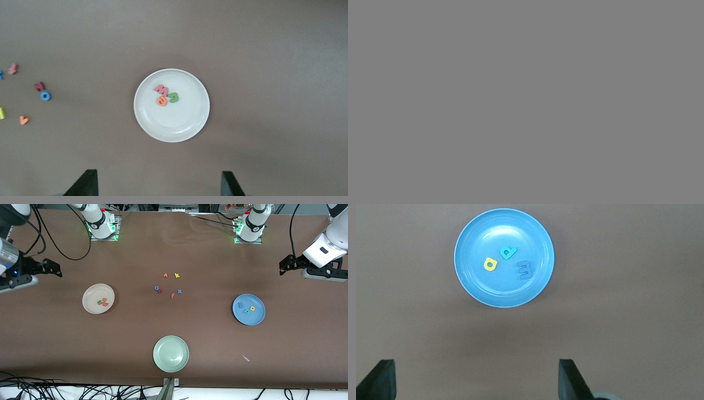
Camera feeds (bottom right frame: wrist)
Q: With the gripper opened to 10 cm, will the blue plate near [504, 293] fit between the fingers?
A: no
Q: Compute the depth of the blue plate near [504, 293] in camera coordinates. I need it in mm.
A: 568 mm
